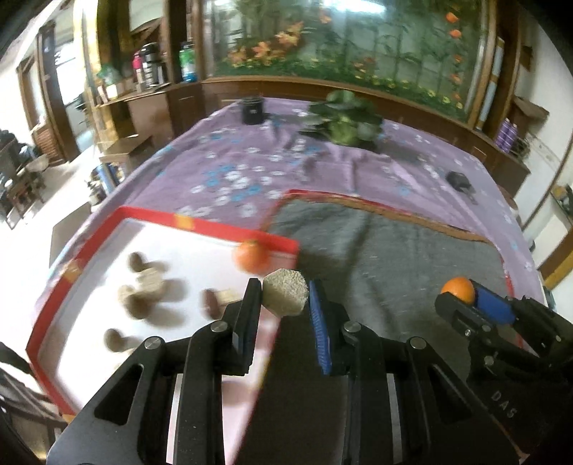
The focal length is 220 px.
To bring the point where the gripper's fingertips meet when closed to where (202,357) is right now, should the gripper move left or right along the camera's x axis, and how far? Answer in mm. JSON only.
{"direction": "left", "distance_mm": 26}

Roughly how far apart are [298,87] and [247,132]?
2.936 feet

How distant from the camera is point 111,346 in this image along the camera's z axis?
0.428 ft

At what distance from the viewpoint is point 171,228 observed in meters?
0.253

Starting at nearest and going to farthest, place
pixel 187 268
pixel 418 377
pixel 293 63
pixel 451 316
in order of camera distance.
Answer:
pixel 418 377 → pixel 451 316 → pixel 187 268 → pixel 293 63

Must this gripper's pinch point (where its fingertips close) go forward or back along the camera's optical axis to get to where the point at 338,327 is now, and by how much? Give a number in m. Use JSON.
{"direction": "back", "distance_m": 0.048}

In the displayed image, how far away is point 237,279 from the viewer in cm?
20.9

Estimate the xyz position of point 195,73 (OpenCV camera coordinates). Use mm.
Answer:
(-577, -1044, 1077)

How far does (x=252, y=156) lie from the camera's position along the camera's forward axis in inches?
15.02

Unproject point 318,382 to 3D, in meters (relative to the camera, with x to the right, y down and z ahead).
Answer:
(0.028, 0.123, 0.150)

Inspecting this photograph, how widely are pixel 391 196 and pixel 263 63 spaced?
1.239 metres

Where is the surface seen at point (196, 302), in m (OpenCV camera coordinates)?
(-0.082, 0.064, 0.188)

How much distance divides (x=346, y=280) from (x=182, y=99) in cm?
151.4

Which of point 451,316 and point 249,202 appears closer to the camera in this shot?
point 451,316

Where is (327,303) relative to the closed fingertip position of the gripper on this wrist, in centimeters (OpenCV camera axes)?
(2.1, -0.2, -3.3)

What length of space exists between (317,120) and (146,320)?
0.417 meters

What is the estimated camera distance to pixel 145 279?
0.181 m

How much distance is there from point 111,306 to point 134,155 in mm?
1231

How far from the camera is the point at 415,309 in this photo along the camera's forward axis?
7.72 inches

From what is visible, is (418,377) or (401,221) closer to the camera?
(418,377)

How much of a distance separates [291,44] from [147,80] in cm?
110.2

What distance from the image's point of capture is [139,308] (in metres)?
0.158

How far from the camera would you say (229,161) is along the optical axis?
37.2 centimetres

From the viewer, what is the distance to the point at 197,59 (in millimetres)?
1001

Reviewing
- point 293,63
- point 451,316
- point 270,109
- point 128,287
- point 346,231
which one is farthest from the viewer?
point 293,63

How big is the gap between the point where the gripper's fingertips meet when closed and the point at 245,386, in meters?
0.090

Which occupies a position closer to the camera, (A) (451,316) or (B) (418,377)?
(B) (418,377)
